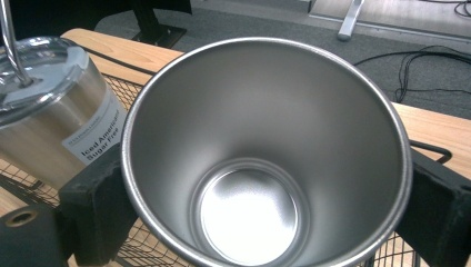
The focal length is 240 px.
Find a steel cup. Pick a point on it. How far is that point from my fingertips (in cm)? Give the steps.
Where the fingertips would meet: pixel (254, 147), depth ≈ 11.2 cm
Steel cup: pixel (261, 156), depth ≈ 11.6 cm
Forward = object depth - fingertip depth = 11.6 - 11.2 = 0.4 cm
Right of the fingertips ≈ 0.4 cm
Down from the fingertips ≈ 0.5 cm
Distance = √(forward² + right² + down²) = √(0.4² + 0.4² + 0.5²) = 0.8 cm
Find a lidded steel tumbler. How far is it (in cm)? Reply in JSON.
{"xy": [49, 117], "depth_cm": 14.3}
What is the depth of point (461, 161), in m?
0.264
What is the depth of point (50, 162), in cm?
16.4
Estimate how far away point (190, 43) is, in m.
1.478
